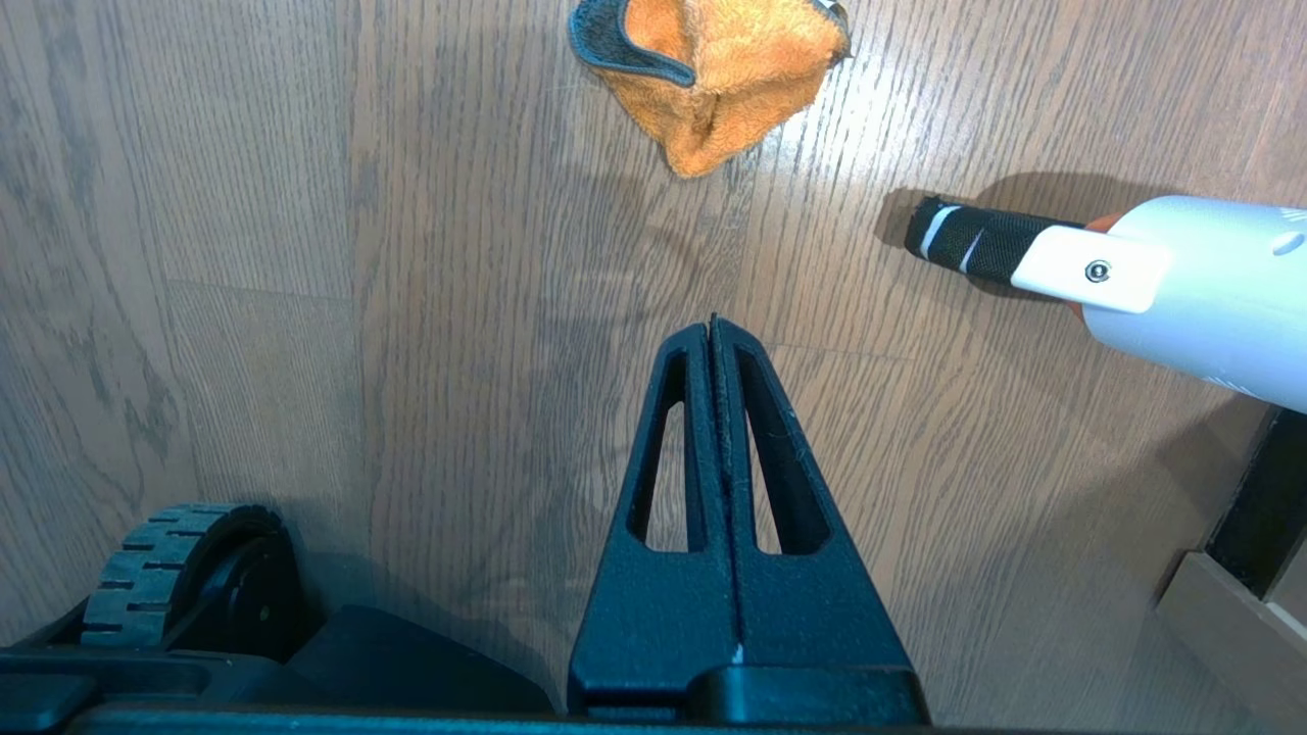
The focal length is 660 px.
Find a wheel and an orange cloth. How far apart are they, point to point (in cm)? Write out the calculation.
Wheel: at (179, 547), depth ~ 40.6 cm
Orange cloth: at (710, 64), depth ~ 32.1 cm
Difference across the image ~ 41.6 cm
Depth difference = 40.6 - 32.1 = 8.5 cm
Total distance = sqrt(difference across the image**2 + depth difference**2) = sqrt(41.6**2 + 8.5**2) = 42.5 cm
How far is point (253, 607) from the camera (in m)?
0.451
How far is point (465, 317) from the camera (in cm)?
44.0
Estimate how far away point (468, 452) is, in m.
0.476
